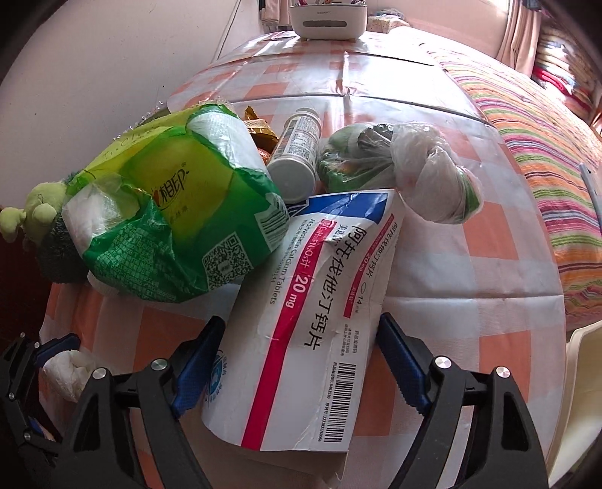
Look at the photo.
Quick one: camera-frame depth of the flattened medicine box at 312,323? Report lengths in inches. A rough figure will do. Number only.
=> 3
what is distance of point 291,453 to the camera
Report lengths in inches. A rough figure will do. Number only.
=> 4
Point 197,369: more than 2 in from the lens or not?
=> Yes
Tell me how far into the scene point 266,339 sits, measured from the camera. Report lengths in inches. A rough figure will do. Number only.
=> 3
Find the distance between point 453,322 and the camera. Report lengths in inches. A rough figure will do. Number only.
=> 4
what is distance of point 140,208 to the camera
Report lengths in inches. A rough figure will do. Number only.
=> 3
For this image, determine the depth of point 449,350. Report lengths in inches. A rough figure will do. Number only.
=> 4
